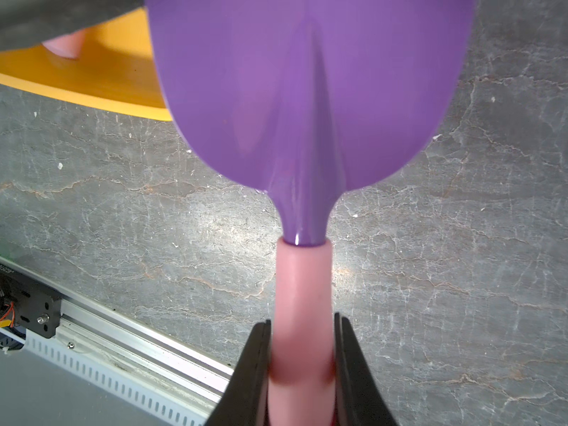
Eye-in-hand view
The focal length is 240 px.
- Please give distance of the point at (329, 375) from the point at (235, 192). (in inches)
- 8.1 in
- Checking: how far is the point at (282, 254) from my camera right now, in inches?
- 2.9 in
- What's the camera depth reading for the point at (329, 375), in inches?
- 2.8 in
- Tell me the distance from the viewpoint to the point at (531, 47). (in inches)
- 6.8 in
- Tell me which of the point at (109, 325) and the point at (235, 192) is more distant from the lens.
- The point at (109, 325)
